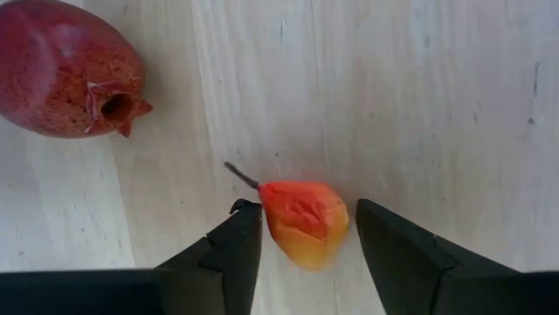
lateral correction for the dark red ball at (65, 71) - Left 7.4 cm
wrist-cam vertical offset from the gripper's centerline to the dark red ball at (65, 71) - Up 5.2 cm
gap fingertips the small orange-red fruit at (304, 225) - 1.7 cm
